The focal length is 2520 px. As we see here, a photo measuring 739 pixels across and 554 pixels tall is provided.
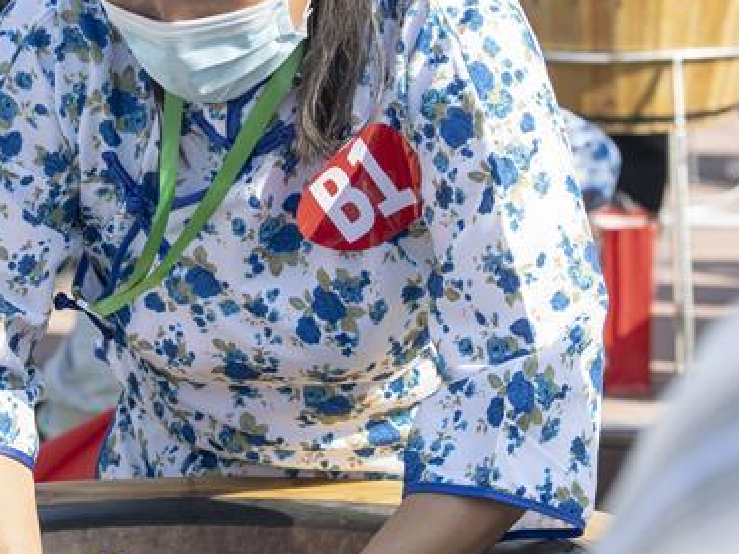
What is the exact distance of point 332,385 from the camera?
2565 mm

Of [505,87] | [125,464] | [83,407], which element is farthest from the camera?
[83,407]

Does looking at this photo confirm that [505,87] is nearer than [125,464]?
Yes

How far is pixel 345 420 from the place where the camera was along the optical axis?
104 inches

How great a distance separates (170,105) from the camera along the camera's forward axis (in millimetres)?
2462

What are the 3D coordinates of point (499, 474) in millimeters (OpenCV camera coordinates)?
(118, 180, 2319)

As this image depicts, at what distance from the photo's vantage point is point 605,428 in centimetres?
418

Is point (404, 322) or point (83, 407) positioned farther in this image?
point (83, 407)

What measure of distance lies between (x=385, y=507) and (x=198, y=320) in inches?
10.4

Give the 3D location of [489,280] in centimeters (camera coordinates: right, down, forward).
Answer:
(11, 0, 234)

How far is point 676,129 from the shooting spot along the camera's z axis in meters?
5.52

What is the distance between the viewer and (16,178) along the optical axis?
2486 mm

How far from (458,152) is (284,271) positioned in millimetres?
221

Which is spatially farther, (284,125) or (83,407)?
(83,407)

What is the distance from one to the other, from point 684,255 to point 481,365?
364 cm

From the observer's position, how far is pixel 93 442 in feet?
10.9

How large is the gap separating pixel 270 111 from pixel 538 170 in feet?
0.90

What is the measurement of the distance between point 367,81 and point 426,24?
0.08 meters

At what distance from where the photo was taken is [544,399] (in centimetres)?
235

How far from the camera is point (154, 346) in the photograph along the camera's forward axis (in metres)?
2.54

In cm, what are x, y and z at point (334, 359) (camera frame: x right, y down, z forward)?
(-4, 8, 250)

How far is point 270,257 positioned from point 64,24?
311 millimetres

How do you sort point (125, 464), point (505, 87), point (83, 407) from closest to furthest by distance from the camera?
point (505, 87) < point (125, 464) < point (83, 407)
